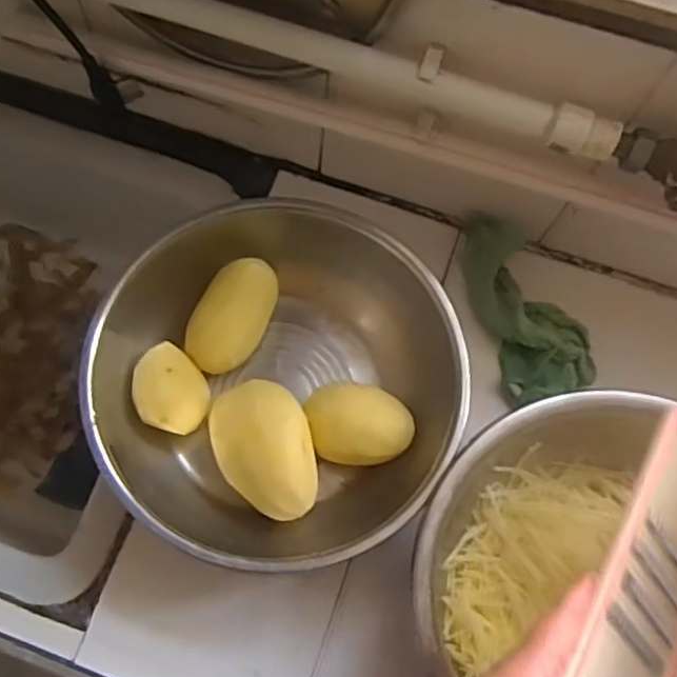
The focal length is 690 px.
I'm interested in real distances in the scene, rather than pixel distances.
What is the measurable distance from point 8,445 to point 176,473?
0.276 meters

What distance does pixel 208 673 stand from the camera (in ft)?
1.715

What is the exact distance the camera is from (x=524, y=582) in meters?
0.487

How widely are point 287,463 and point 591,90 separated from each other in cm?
30.9

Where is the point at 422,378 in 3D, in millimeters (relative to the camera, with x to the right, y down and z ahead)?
(61, 31, 521)

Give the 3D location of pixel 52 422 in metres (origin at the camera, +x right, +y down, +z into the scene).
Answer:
(-0.304, 0.090, 0.699)

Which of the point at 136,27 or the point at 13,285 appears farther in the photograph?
the point at 13,285

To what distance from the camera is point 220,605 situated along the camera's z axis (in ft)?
1.742

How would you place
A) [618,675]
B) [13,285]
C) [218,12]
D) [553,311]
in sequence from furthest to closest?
1. [13,285]
2. [553,311]
3. [218,12]
4. [618,675]

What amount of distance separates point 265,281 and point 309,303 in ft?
0.217

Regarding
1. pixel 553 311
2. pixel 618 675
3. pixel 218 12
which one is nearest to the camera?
pixel 618 675

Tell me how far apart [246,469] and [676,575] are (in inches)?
10.88

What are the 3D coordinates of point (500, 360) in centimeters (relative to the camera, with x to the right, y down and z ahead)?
(13.2, 2.0, 58.7)

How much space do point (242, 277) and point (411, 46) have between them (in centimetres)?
19.9

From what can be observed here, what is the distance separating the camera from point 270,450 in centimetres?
48.7

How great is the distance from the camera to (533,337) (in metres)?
0.568

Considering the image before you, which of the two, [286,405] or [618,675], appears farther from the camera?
[286,405]

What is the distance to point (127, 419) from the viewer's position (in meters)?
0.517

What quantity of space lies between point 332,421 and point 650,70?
294 millimetres

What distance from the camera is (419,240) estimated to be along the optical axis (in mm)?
630

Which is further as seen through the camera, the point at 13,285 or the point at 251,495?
the point at 13,285

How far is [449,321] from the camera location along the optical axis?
0.505 metres

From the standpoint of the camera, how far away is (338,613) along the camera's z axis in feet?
1.683
